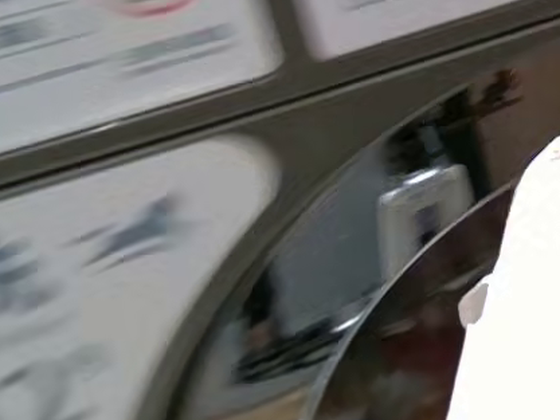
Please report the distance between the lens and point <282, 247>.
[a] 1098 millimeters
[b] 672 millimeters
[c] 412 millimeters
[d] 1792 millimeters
c
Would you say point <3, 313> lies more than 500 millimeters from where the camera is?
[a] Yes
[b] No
b
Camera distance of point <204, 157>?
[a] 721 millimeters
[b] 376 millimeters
b
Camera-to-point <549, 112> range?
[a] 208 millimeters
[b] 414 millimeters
b
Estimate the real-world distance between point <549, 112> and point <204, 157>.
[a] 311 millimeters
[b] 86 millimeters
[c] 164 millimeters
c
